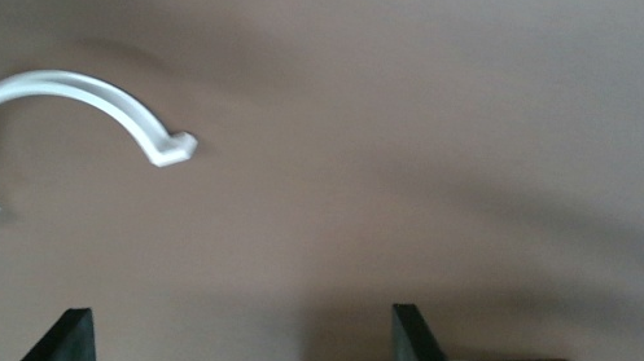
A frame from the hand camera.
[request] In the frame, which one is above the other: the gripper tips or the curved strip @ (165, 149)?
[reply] the curved strip @ (165, 149)
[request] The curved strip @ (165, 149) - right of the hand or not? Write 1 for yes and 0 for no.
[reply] 0
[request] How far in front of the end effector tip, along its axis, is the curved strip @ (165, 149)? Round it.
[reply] 8 inches
